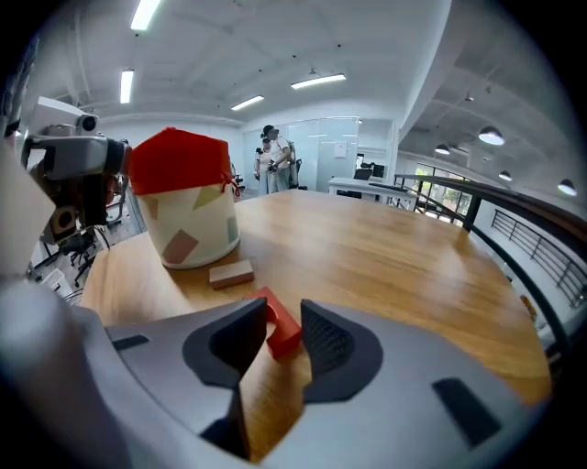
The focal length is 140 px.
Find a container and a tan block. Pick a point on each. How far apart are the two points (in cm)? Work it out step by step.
Container: at (188, 215), depth ≈ 17.0 cm
Tan block: at (231, 272), depth ≈ 18.0 cm
Difference across the image ≈ 10.0 cm
Depth difference = 18.0 − 17.0 = 1.0 cm
Total distance = √(difference across the image² + depth difference²) = √(10.0² + 1.0²) = 10.0 cm
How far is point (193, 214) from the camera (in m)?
0.174
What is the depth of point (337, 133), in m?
3.048
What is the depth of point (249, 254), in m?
0.247
